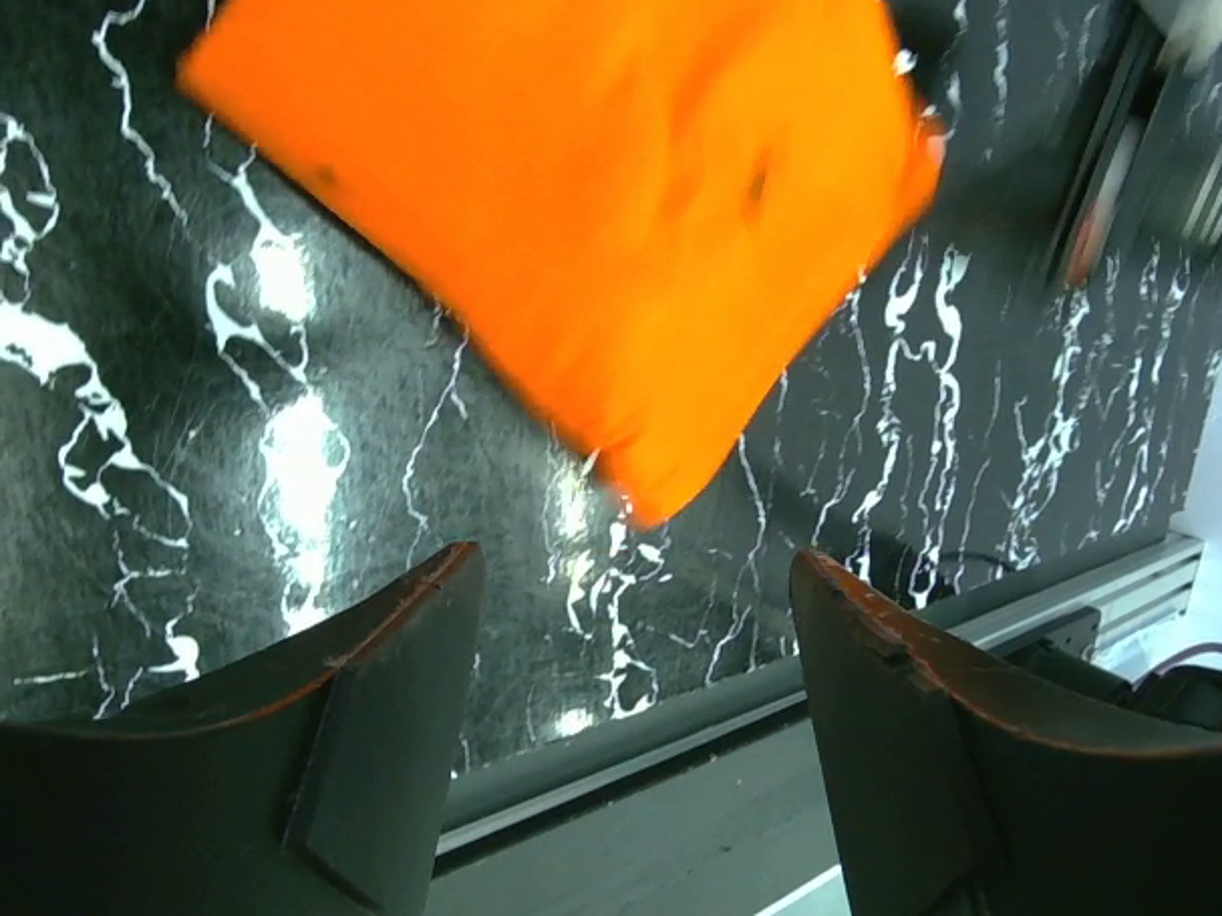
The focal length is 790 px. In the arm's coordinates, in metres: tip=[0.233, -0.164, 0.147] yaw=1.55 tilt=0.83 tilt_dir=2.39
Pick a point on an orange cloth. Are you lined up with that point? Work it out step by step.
Orange cloth: at (641, 172)
Spot straight below the gripper: (392, 421)
Gap right in the picture ≈ 0.075 m
Gap up in the picture ≈ 0.079 m
Picture right, in the arm's axes = (cos(yaw), sin(yaw)) = (cos(1.55), sin(1.55)) = (0.021, 1.000)
Picture up, in the arm's axes = (-sin(yaw), cos(yaw)) = (-1.000, 0.021)
Move = gap right * picture right + gap up * picture up = 0.075 * (0.021, 1.000) + 0.079 * (-1.000, 0.021) = (-0.077, 0.077) m
Goal = tip + move = (0.233, -0.164) + (-0.077, 0.077) = (0.156, -0.087) m
Length of the move = sqrt((-0.077)^2 + 0.077^2) = 0.109 m
Lined up (within 0.02 m)? 0.109 >= 0.02, so no
